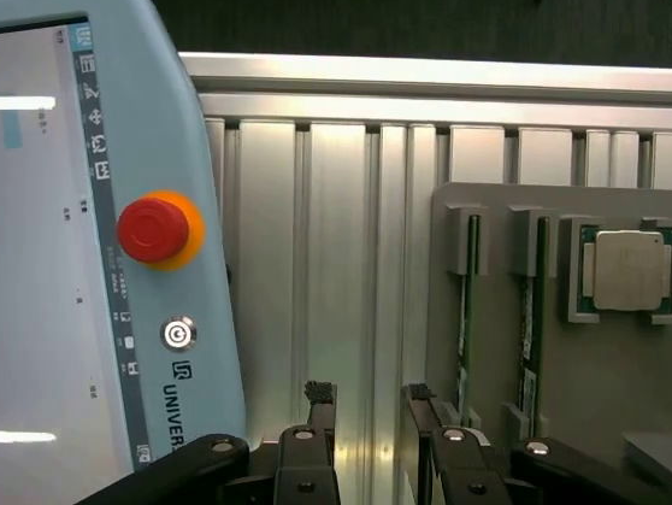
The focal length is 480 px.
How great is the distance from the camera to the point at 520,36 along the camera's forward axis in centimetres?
111.5

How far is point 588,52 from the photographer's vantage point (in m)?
1.118

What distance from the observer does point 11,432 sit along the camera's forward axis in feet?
0.791

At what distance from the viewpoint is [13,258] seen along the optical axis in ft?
0.775

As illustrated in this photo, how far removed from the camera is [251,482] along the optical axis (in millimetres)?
96

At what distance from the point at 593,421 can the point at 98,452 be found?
26.8 cm

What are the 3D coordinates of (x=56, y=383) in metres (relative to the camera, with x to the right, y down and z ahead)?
(-0.140, 0.066, 0.239)

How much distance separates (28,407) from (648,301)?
0.328 metres

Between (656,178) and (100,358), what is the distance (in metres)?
0.319

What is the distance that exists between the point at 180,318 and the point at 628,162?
0.262m

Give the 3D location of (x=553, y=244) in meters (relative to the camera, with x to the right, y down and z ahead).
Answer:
(0.112, -0.004, 0.240)

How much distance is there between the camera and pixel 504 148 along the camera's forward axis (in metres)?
0.271

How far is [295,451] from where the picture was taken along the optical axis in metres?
0.099

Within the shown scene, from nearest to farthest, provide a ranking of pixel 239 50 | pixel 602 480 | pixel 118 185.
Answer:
pixel 602 480
pixel 118 185
pixel 239 50

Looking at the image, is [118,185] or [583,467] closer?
[583,467]

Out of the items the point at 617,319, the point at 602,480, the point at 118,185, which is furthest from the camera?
the point at 617,319

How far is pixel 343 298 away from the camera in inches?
10.71

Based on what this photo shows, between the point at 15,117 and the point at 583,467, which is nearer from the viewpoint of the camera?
the point at 583,467

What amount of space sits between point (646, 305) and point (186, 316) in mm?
241

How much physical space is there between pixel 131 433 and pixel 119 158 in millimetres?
134

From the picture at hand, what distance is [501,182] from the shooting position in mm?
267

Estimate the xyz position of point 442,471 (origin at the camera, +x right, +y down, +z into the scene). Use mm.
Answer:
(20, 42, 90)

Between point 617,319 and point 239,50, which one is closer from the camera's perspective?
point 617,319
